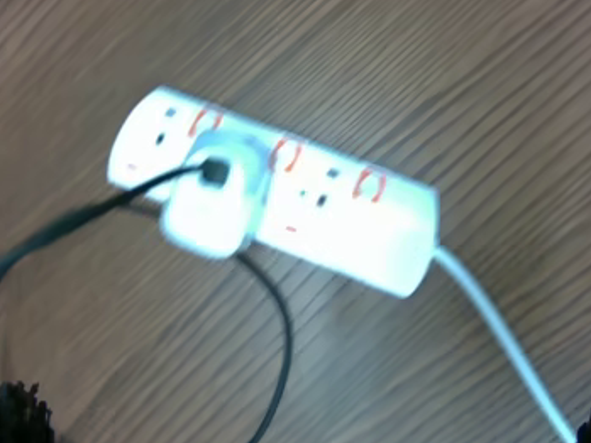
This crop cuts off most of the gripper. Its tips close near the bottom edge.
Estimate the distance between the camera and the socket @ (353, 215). 320 mm
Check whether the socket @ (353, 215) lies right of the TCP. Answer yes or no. yes
